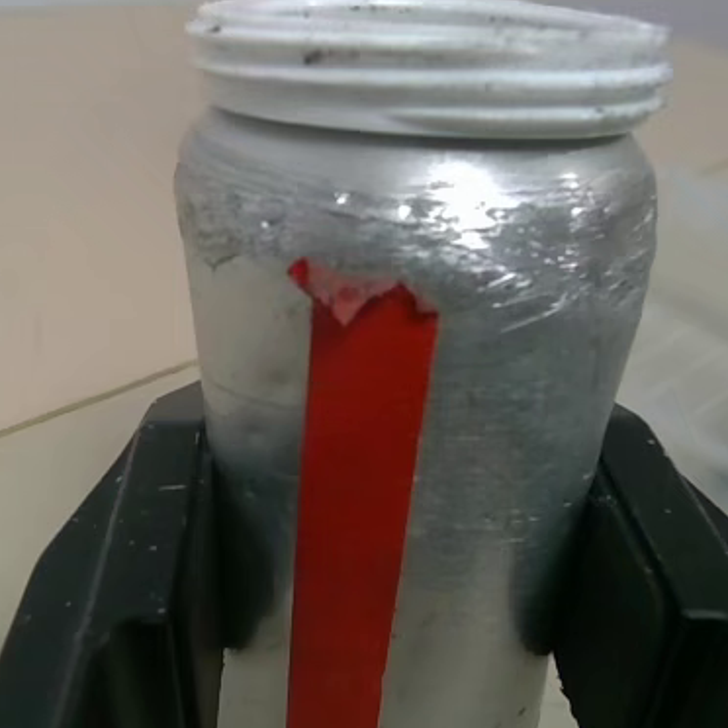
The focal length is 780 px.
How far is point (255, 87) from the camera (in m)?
0.061
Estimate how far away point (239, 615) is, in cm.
8.0
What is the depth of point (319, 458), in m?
0.063
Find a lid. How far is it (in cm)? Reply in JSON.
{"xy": [364, 61], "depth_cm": 5.8}
